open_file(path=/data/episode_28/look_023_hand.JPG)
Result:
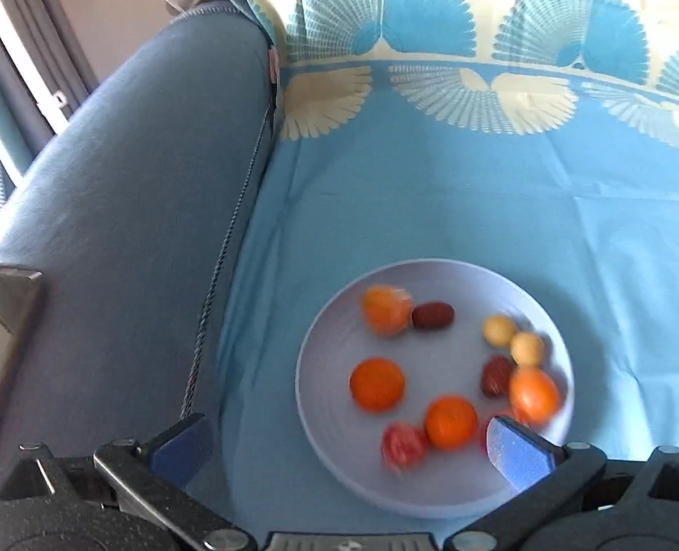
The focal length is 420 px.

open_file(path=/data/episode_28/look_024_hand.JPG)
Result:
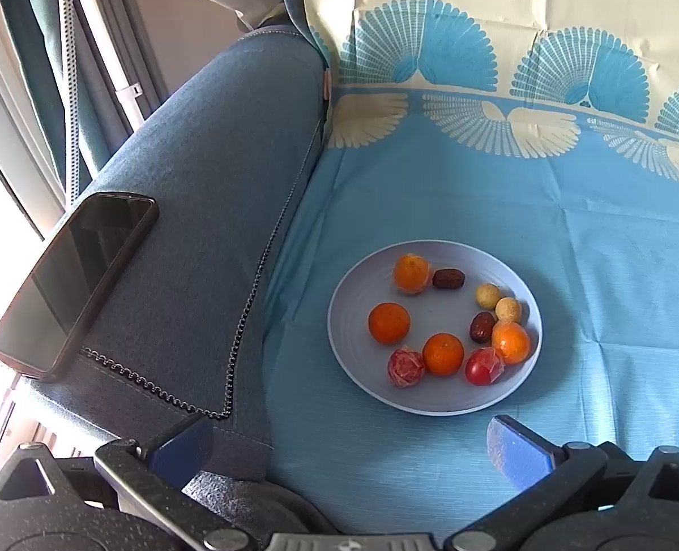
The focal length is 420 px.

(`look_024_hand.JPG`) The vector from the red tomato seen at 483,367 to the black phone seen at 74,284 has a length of 320 millimetres.
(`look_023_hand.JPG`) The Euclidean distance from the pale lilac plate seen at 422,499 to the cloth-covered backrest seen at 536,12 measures 613 millimetres.
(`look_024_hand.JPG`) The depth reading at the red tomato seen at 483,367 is 328 millimetres.
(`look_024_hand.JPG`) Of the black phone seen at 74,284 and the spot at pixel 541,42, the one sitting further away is the spot at pixel 541,42.
